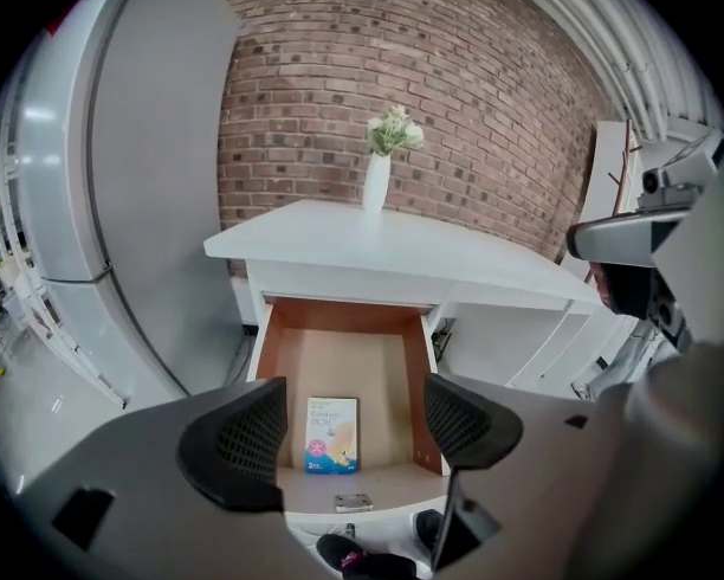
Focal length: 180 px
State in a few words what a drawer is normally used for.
Storing things

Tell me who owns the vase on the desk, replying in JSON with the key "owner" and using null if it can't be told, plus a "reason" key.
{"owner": null, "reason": "The photo doesn't show who owns the vase."}

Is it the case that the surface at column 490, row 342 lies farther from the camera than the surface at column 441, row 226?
Yes.

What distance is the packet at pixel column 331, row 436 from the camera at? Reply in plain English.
Roughly 10.2 inches.

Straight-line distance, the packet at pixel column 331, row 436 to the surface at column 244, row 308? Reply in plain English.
Somewhere around 34.9 inches.

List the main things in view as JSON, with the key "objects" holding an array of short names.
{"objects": ["brick wall", "white vase with flowers", "white desk", "open drawer", "small box", "grey cabinet or fridge", "black gripper fingers", "shoe"]}

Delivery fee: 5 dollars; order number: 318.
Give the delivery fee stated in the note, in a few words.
5 dollars

